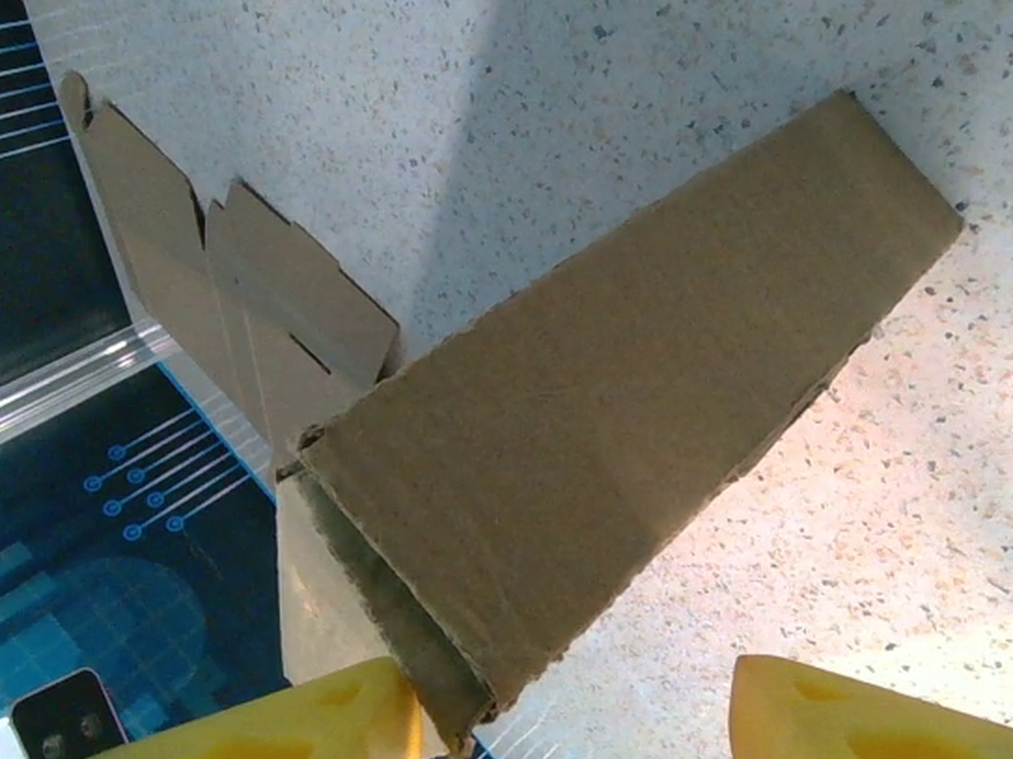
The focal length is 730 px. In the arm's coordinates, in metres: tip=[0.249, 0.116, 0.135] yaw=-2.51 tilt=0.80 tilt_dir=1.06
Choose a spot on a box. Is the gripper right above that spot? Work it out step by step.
Box: at (620, 414)
Going straight down, the gripper lands at: (966, 282)
Gap right in the image ≈ -0.017 m
Gap up in the image ≈ 0.020 m, ignoring height (the point only appears below the landing spot because of the viewpoint)
Image right, in the arm's axes = (cos(yaw), sin(yaw)) = (cos(-2.51), sin(-2.51)) = (-0.807, -0.590)
Image up, in the arm's axes = (-sin(yaw), cos(yaw)) = (0.590, -0.807)
Move = gap right × image right + gap up × image up = -0.017 × (-0.807, -0.590) + 0.020 × (0.590, -0.807) = (0.026, -0.006) m
New position = tip + move = (0.249, 0.116) + (0.026, -0.006) = (0.275, 0.110) m
Length of the move = √(0.026² + (-0.006)²) = 0.027 m
Lined up (within 0.02 m)? 0.027 ≥ 0.02, so no
